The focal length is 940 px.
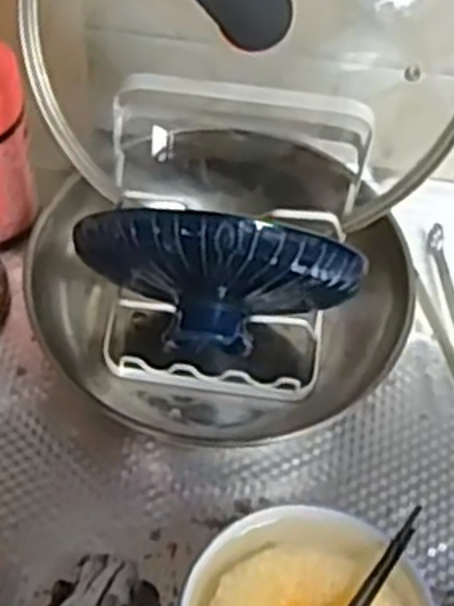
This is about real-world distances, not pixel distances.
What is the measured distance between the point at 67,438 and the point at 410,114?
425 millimetres

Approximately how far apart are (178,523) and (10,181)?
332 millimetres

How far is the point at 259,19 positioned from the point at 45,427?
0.381 metres

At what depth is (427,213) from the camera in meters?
0.932

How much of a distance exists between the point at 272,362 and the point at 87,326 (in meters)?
0.167

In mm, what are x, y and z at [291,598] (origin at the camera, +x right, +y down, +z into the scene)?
(44, 203, 639)

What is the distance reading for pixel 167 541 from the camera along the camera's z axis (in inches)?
28.90

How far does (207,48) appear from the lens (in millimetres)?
843

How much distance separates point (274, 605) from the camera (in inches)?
24.98

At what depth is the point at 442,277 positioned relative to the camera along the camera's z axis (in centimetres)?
87.5

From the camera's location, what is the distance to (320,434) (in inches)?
31.38

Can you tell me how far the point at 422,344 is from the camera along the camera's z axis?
2.790 feet

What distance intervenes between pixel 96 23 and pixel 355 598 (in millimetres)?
512

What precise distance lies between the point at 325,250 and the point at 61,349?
0.273m

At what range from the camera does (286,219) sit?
0.650 metres

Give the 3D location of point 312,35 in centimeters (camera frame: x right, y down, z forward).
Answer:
(7.1, -22.3, 80.8)

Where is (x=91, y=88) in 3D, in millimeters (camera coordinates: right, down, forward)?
(-123, -194, 861)

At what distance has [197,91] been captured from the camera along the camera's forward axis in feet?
2.322
